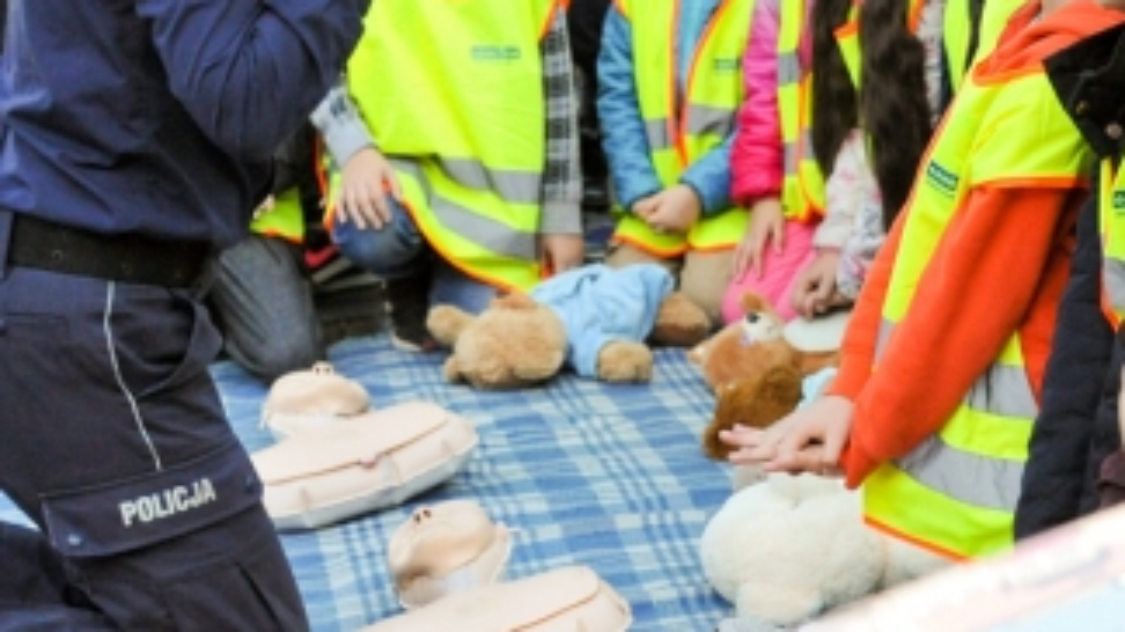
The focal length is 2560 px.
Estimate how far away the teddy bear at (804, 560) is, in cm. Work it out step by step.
Opposite edges: (736, 614), (916, 546)
Real span ≈ 31.8 cm
Apparent span = sqrt((916 - 736)^2 + (614 - 546)^2) = 192 px
Distance = focal length * real span / apparent span = 2560 * 31.8 / 192 = 424.0 cm
